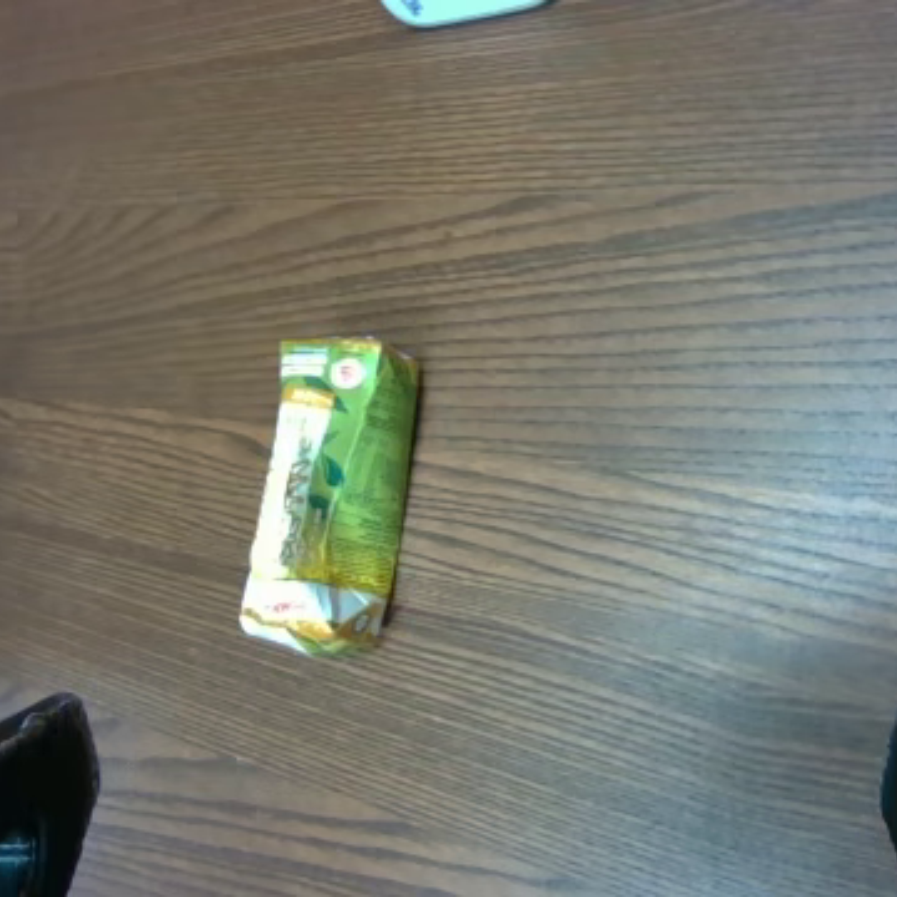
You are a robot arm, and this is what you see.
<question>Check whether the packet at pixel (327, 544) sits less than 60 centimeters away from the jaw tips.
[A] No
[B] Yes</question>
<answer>B</answer>
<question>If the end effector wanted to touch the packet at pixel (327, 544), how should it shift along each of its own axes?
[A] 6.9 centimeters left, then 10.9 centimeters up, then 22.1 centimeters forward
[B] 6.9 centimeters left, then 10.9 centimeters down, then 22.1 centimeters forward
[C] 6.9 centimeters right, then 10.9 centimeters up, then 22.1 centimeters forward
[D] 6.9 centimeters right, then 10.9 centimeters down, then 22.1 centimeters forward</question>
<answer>B</answer>
